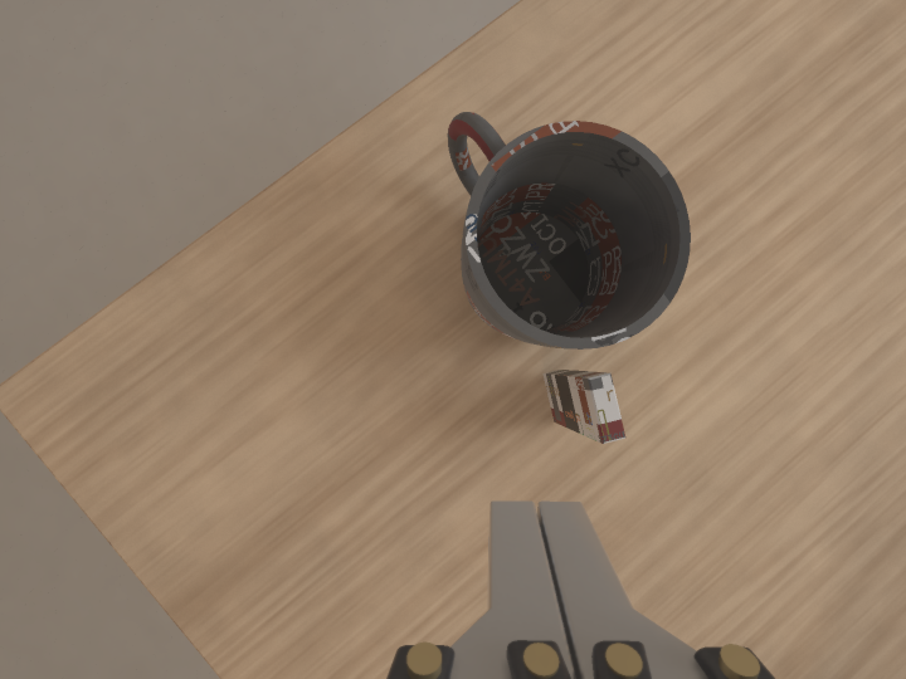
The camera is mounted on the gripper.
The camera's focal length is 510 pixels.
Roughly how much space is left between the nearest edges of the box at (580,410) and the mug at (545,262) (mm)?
Around 14mm
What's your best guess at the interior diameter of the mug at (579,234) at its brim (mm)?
Around 85mm
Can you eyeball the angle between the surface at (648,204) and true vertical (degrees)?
Around 3°
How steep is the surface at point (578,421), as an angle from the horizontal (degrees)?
Around 90°
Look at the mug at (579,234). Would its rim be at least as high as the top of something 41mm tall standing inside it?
Yes
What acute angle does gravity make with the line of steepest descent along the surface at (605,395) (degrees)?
Around 90°
